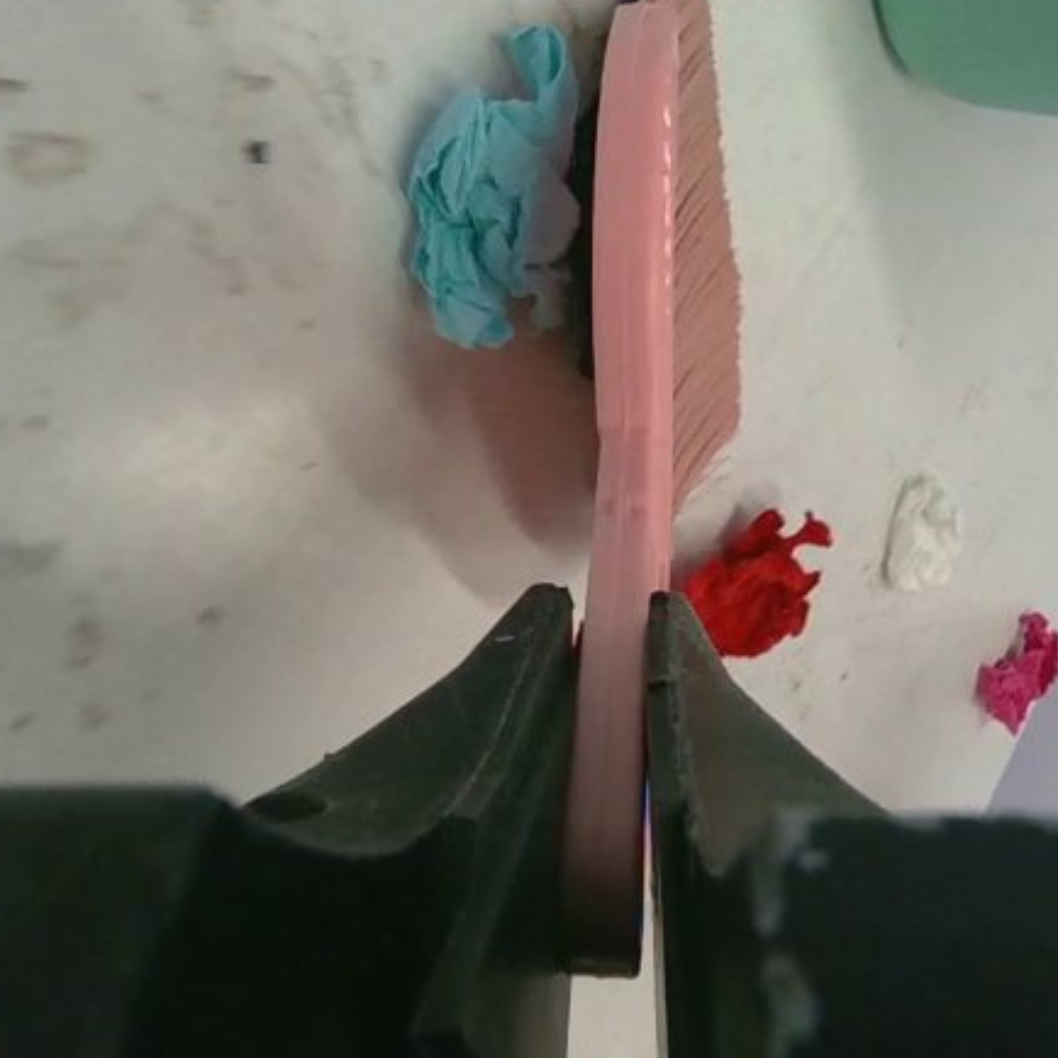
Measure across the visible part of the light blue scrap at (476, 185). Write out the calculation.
Physical span ~ 3.0 cm
Opposite edges: (405, 184), (564, 187)
Apparent span = sqrt((564 - 405)**2 + (187 - 184)**2) = 159 px
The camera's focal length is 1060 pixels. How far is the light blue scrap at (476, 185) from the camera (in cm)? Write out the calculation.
Distance = focal length * physical span / apparent span = 1060 * 3.0 / 159 = 20.0 cm
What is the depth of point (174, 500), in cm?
16.5
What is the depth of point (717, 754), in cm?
8.7
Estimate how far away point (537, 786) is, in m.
0.10
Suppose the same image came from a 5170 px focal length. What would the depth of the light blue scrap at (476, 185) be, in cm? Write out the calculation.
Distance = focal length * physical span / apparent span = 5170 * 3.0 / 159 = 97.5 cm
